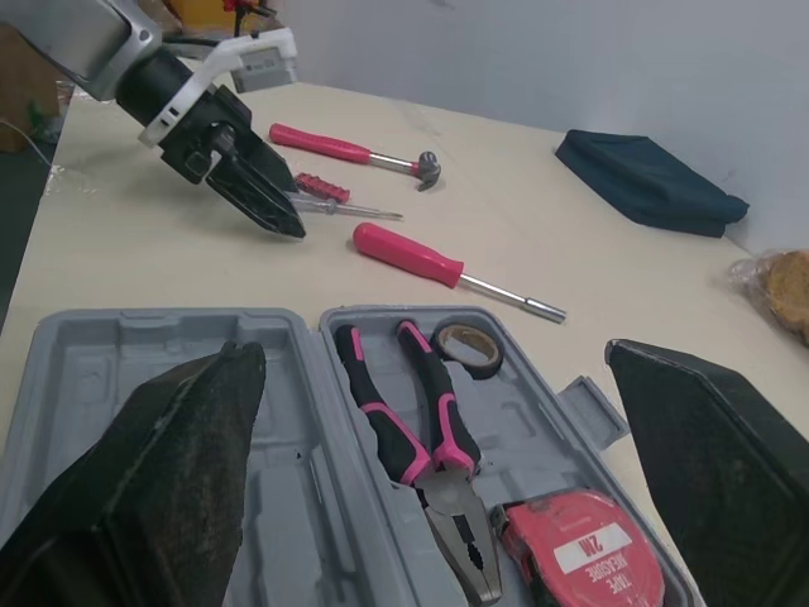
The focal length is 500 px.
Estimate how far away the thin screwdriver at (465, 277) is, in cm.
37.7
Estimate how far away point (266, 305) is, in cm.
29.4
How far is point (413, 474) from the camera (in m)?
0.215
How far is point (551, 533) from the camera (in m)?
0.206
